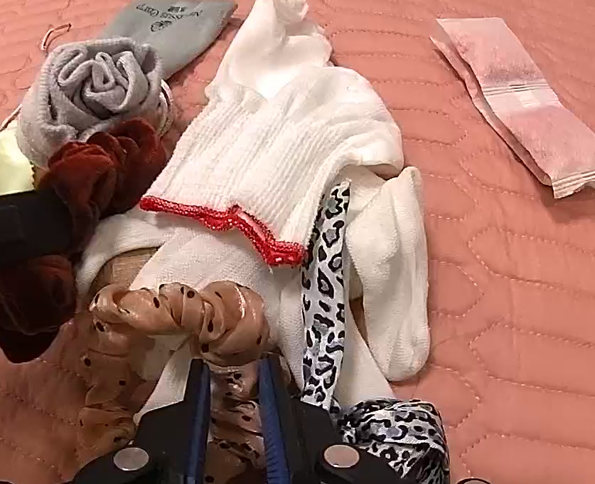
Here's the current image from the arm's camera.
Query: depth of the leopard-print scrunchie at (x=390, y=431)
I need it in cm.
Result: About 11 centimeters.
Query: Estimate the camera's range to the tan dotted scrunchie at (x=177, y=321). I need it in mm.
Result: About 107 millimeters.
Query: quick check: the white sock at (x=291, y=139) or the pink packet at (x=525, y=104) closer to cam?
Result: The white sock.
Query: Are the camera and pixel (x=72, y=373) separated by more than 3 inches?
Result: Yes.
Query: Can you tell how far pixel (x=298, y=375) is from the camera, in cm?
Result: About 12 centimeters.
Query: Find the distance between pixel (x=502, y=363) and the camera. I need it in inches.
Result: About 5 inches.
